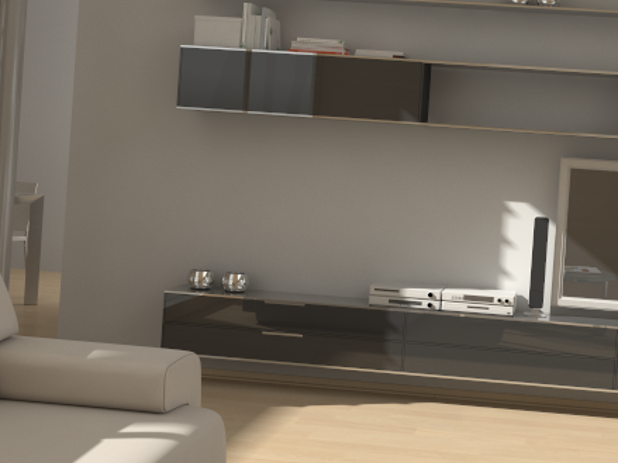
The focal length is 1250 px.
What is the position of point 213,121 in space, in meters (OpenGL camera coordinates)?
(-0.48, 0.56, -6.46)

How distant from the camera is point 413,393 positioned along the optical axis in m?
6.29

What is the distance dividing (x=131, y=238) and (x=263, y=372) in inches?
38.1

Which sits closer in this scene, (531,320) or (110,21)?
(531,320)

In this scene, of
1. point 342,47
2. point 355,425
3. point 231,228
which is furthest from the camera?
point 231,228

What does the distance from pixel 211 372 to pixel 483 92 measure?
199cm

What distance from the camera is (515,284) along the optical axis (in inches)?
243

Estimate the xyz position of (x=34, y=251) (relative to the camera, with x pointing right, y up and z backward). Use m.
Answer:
(-1.83, -0.13, -8.72)

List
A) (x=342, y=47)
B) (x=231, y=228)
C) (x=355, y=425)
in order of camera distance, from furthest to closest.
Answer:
(x=231, y=228), (x=342, y=47), (x=355, y=425)

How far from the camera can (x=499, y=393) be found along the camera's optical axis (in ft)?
20.4

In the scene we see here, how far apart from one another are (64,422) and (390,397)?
2889 mm

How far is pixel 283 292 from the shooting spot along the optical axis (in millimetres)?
6430

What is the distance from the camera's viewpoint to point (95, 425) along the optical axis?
3.52 m

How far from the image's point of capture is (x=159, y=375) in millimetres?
3677

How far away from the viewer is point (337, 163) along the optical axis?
6333 mm

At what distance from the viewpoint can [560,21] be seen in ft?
19.9

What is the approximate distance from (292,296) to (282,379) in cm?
46

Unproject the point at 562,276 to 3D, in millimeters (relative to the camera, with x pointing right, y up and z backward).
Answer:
(1238, -224, -6042)

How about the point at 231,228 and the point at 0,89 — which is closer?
the point at 0,89

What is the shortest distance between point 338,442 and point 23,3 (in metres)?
2.39

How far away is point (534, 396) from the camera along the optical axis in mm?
6186

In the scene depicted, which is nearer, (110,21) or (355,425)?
(355,425)

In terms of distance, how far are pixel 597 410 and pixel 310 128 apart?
6.60ft
